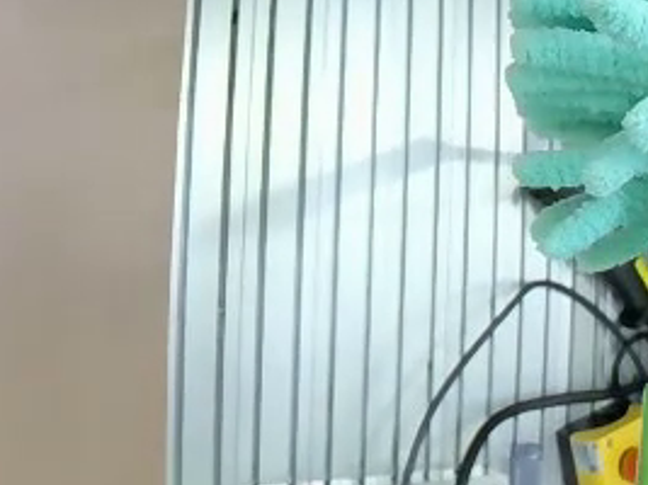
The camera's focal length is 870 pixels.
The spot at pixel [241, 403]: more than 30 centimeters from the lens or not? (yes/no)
yes
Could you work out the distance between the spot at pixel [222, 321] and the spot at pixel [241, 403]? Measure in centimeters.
5.0 centimeters
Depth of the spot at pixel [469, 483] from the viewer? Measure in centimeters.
55.5 centimeters
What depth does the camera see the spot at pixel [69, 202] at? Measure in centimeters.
47.9 centimeters
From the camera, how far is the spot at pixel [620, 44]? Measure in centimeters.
13.4 centimeters
